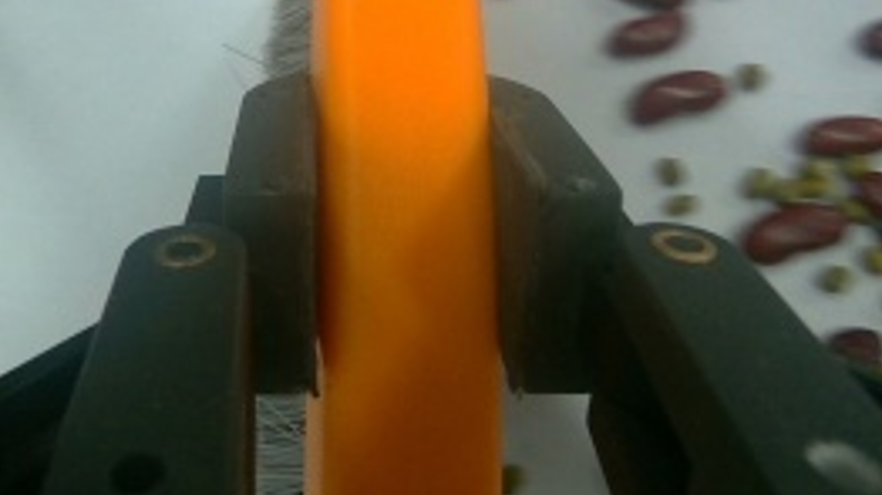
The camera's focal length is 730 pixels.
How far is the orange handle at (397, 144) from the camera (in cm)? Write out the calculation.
True size ≈ 1.9 cm
Endpoints: (321, 144), (486, 144)
Size in the image = 486 - 321 = 165 px
Distance = focal length · true size / size in the image = 730 · 1.9 / 165 = 8.4 cm
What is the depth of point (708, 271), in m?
0.07
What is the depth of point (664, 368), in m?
0.06
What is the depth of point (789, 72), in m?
0.14
